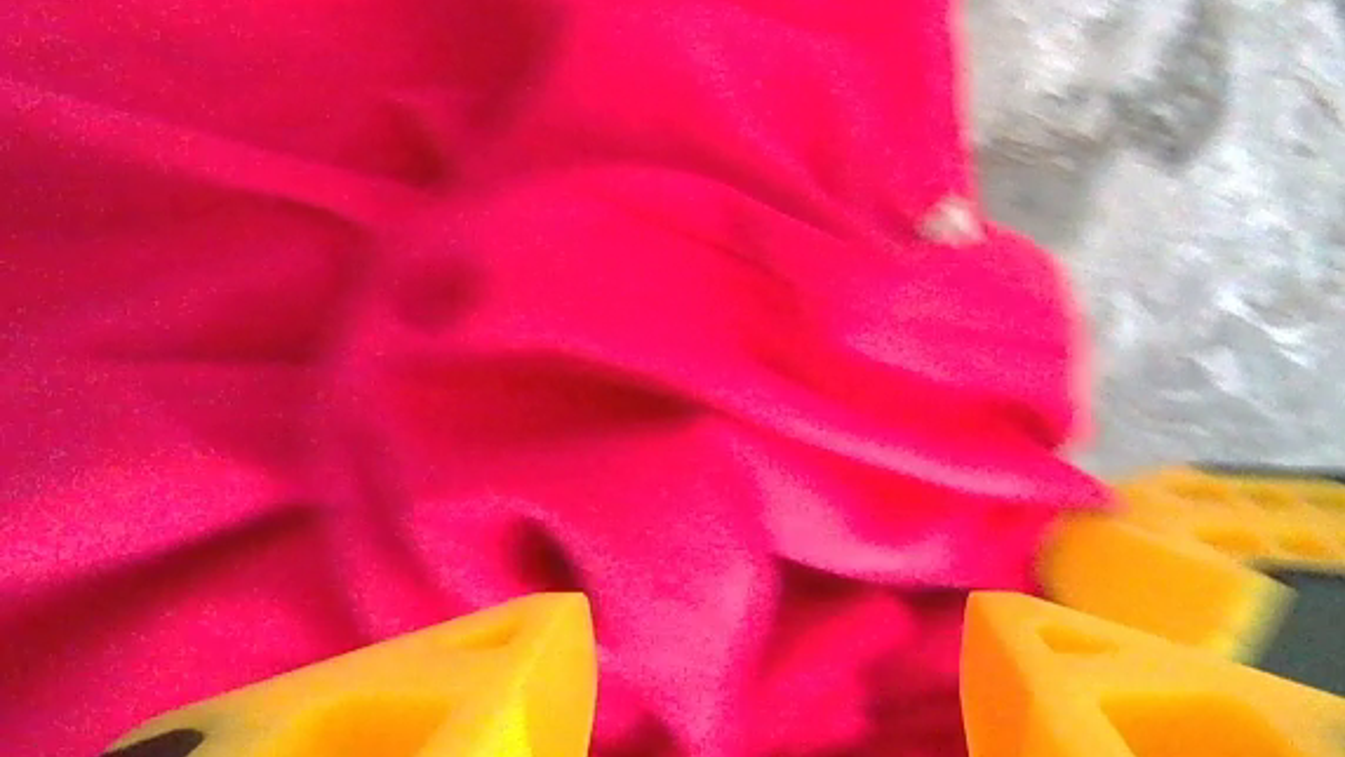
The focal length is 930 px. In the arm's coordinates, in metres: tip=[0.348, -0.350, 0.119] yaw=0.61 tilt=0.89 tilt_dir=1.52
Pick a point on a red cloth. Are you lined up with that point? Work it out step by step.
Red cloth: at (483, 144)
Where the gripper would land if lowered straight down: (611, 610)
Gap right in the image ≈ -0.008 m
Gap up in the image ≈ 0.076 m
Image right, in the arm's axes = (cos(yaw), sin(yaw)) = (cos(0.61), sin(0.61)) = (0.820, 0.573)
Image up, in the arm's axes = (-sin(yaw), cos(yaw)) = (-0.573, 0.820)
Move = gap right · image right + gap up · image up = -0.008 · (0.820, 0.573) + 0.076 · (-0.573, 0.820) = (-0.050, 0.058) m
New position = tip + move = (0.348, -0.350) + (-0.050, 0.058) = (0.298, -0.292) m
Distance to move = √((-0.050)² + 0.058²) = 0.077 m
Lined up (within 0.02 m)? 0.077 ≥ 0.02, so no
